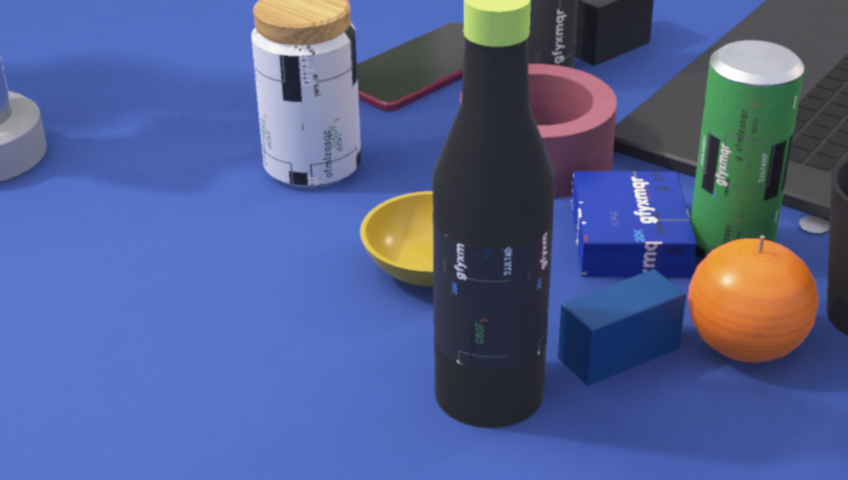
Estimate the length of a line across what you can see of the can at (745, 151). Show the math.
Physical size: about 5.2 cm
Edges: (699, 146), (788, 157)
Size in the image = sqrt((788 - 699)^2 + (157 - 146)^2) = 90 px
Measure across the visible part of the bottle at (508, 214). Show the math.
Physical size: about 5.8 cm
Edges: (433, 214), (552, 214)
Size in the image = 552 - 433 = 119 px
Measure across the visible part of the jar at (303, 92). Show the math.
Physical size: about 6.6 cm
Edges: (257, 95), (357, 90)
Size in the image = sqrt((357 - 257)^2 + (95 - 90)^2) = 100 px
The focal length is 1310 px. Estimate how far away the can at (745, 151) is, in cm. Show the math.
Depth = focal length * physical size / size in the image = 1310 * 5.2 / 90 = 75.7 cm
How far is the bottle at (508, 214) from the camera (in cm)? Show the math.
Depth = focal length * physical size / size in the image = 1310 * 5.8 / 119 = 63.8 cm
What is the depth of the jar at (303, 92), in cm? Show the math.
Depth = focal length * physical size / size in the image = 1310 * 6.6 / 100 = 86.5 cm
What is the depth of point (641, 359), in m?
0.730
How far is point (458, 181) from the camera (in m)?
0.618
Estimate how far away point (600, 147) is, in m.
0.877
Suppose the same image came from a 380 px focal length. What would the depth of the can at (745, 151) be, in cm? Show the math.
Depth = focal length * physical size / size in the image = 380 * 5.2 / 90 = 22.0 cm
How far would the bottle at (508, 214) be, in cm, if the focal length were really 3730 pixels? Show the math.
Depth = focal length * physical size / size in the image = 3730 * 5.8 / 119 = 181.8 cm
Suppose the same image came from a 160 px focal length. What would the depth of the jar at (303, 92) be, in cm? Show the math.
Depth = focal length * physical size / size in the image = 160 * 6.6 / 100 = 10.6 cm
